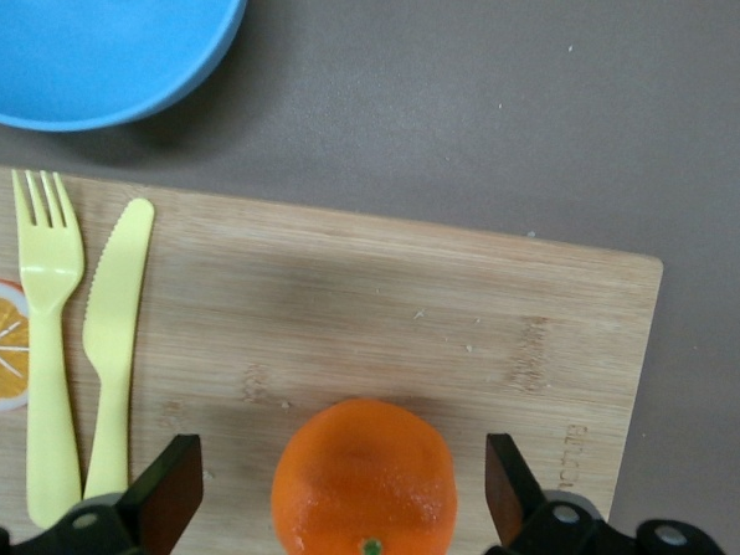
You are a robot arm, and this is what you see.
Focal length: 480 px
The scene depth at the orange at (364, 486) is 17.2 cm.
The scene depth at the wooden cutting board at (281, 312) is 21.3 cm.
The lateral offset of the wooden cutting board from the gripper fingertips is 3.1 cm to the left.
The TCP must translate sideways to align with the orange at (364, 486), by 0.6 cm to the right.
